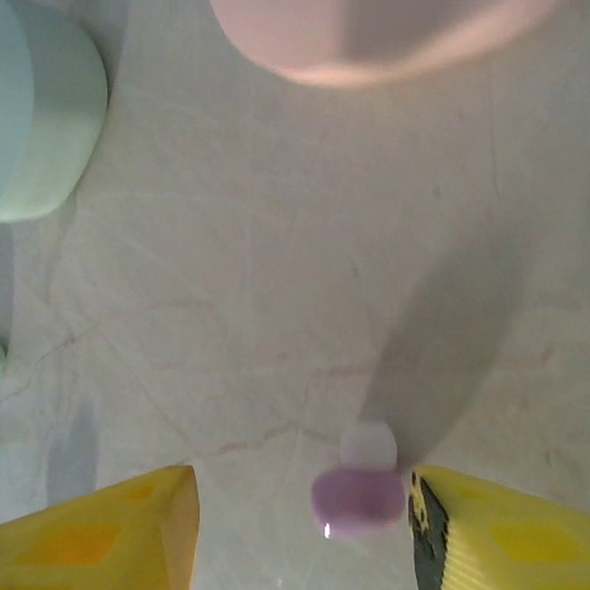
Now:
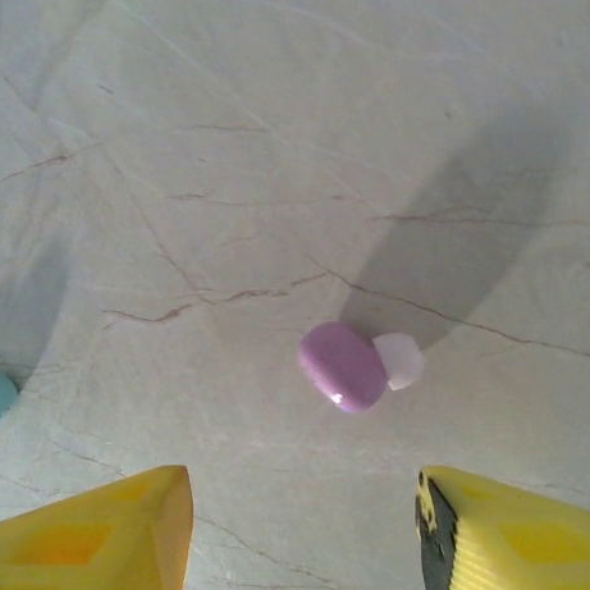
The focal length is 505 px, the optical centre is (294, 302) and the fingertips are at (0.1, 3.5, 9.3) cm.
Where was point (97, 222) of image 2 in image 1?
[108, 390]
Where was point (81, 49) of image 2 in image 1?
[68, 252]
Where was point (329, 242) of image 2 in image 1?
[286, 396]
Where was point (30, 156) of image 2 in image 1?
[51, 340]
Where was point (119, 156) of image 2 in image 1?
[111, 335]
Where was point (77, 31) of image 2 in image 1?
[63, 239]
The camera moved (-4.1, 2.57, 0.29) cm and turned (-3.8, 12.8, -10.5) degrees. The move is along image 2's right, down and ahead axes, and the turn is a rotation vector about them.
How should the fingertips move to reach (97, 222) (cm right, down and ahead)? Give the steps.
In image 1: (108, 390)
Lens distortion: small
Without the rotation = (108, 390) rotated by (3.8, -12.8, 10.5) degrees = (-44, 314)
Parallax in x = -44 − 97 = -141 px
Pixels from centre = -44 − 294 = -338 px
Depth = (focal length × move right − pixels from centre × move ahead) ÷ parallax = (505 × (-4.1) − (-338) × 0.29) ÷ (-141) = (-2070.5 − (-98.02)) ÷ (-141) = -1972.48 ÷ (-141) = 14.0 cm
Right of the camera = (x − centre x) × depth ÷ focal length = (97 − 294) × 14.0 ÷ 505 = -5.5 cm
Down from the camera = (y − centre y) × depth ÷ focal length = (222 − 302) × 14.0 ÷ 505 = -2.2 cm
From the fingertips = (right, down, depth) − fingertips = (-5.5, -2.2, 14.0) − (0.1, 3.5, 9.3) = (-5.6, -5.7, 4.7) cm
Between the fingers? no
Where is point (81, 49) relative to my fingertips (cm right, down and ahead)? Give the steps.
In image 1: (68, 252)
Lens distortion: small
Without the rotation = (68, 252) rotated by (3.8, -12.8, 10.5) degrees = (-70, 150)
Parallax in x = -70 − 81 = -151 px
Pixels from centre = -70 − 294 = -364 px
Depth = (focal length × move right − pixels from centre × move ahead) ÷ parallax = (505 × (-4.1) − (-364) × 0.29) ÷ (-151) = (-2070.5 − (-105.56)) ÷ (-151) = -1964.94 ÷ (-151) = 13.0 cm
Right of the camera = (x − centre x) × depth ÷ focal length = (81 − 294) × 13.0 ÷ 505 = -5.5 cm
Down from the camera = (y − centre y) × depth ÷ focal length = (49 − 302) × 13.0 ÷ 505 = -6.5 cm
From the fingertips = (right, down, depth) − fingertips = (-5.5, -6.5, 13.0) − (0.1, 3.5, 9.3) = (-5.6, -10.0, 3.7) cm
Between the fingers? no
